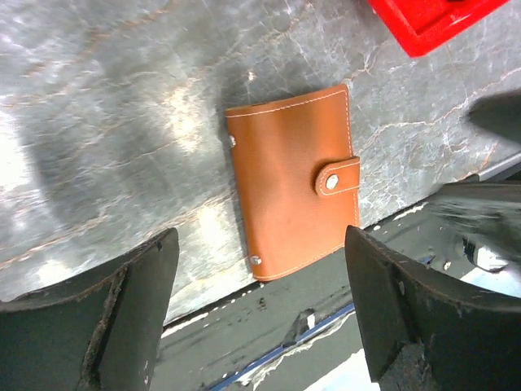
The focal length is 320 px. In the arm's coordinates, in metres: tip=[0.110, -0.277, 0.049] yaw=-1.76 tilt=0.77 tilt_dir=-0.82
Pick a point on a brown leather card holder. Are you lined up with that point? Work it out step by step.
Brown leather card holder: at (295, 163)
Spot straight below the gripper: (225, 214)
Gap right in the image ≈ 0.036 m
Gap up in the image ≈ 0.029 m
Image right, in the arm's axes = (cos(yaw), sin(yaw)) = (cos(-1.76), sin(-1.76)) = (-0.188, -0.982)
Image up, in the arm's axes = (-sin(yaw), cos(yaw)) = (0.982, -0.188)
Move = gap right × image right + gap up × image up = 0.036 × (-0.188, -0.982) + 0.029 × (0.982, -0.188) = (0.022, -0.041) m
New position = tip + move = (0.110, -0.277) + (0.022, -0.041) = (0.132, -0.318) m
Length of the move = √(0.022² + (-0.041)²) = 0.047 m
Lined up (within 0.02 m)? 0.047 ≥ 0.02, so no
